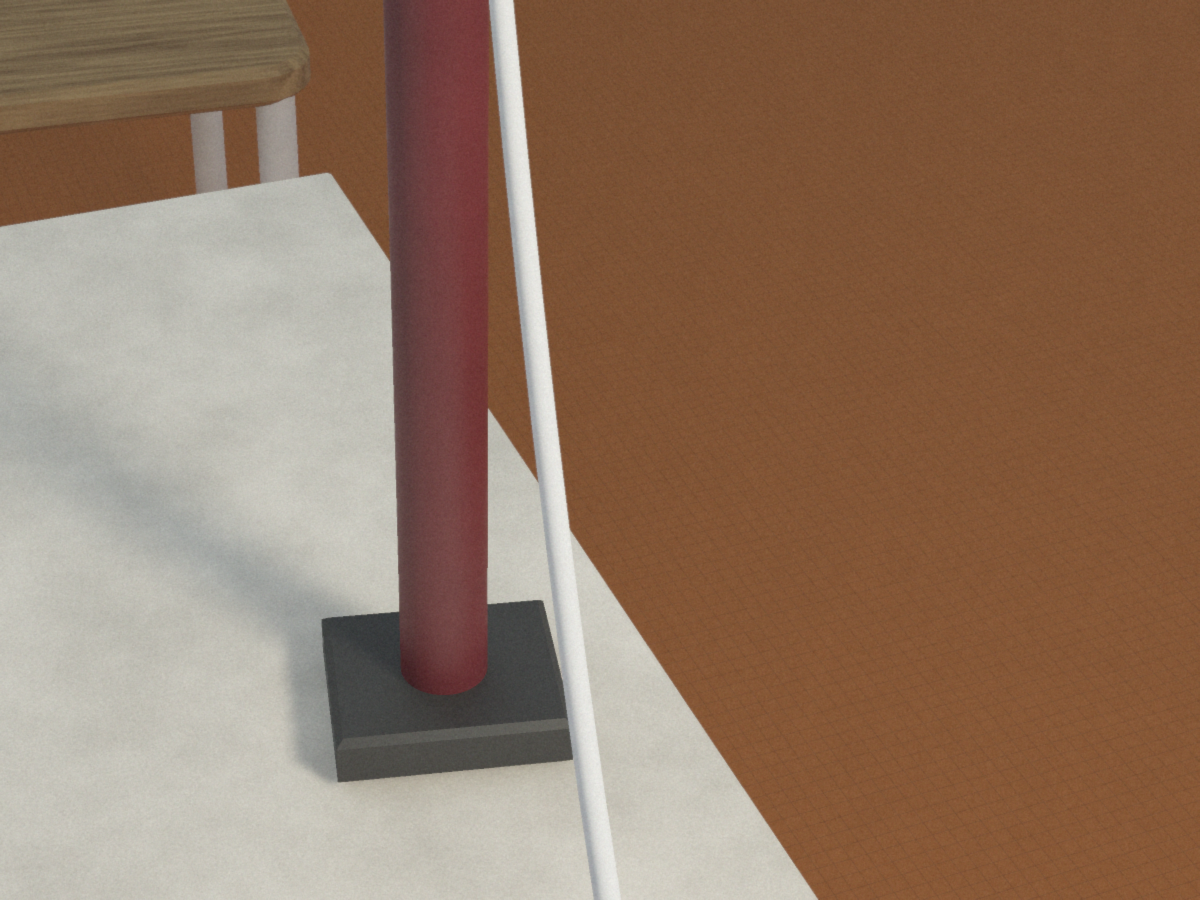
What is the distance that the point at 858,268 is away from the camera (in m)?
2.294

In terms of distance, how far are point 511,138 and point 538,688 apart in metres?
0.245

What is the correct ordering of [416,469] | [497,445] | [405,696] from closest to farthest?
1. [416,469]
2. [405,696]
3. [497,445]

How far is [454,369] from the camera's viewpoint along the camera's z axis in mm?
535

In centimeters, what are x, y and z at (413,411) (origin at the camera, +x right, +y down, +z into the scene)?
(-4.5, -0.9, 54.3)

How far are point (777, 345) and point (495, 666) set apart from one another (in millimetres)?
1588

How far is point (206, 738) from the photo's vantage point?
59.8 centimetres

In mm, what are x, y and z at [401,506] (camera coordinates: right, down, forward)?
(-49, 14, 563)

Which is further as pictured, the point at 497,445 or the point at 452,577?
the point at 497,445

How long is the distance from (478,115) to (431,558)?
12.1 cm

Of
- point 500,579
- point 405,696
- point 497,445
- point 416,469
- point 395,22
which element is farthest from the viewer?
point 497,445

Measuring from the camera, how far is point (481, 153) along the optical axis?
20.00 inches

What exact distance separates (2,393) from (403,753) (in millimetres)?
226

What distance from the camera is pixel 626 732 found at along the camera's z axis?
605 millimetres

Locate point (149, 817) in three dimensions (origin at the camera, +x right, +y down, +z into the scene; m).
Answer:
(-0.114, 0.093, 0.573)

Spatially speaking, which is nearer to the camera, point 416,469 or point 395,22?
point 395,22

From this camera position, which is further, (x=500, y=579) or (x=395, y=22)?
(x=500, y=579)

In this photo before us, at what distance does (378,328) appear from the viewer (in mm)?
767

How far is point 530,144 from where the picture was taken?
2494mm

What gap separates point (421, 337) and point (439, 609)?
8.1 centimetres

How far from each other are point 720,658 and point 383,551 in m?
1.140

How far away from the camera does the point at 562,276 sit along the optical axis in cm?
226.3

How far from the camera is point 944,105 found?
2.604 metres
